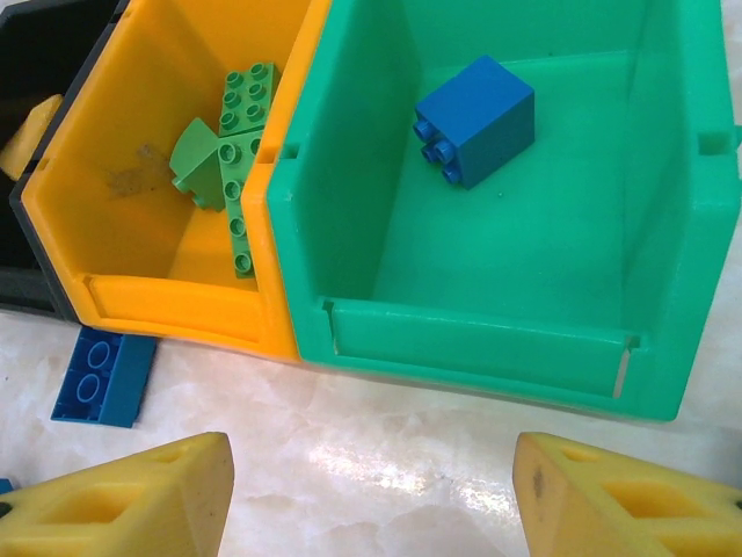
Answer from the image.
### Suppose a half-photo thumbnail must include the part of the orange-yellow container near (140, 258). Which half, left or right, should it show?
left

### If the gripper visits the blue lego near (475, 122) and then comes home, is the homeward part of the trip rightward as seen from the wrist camera?
no

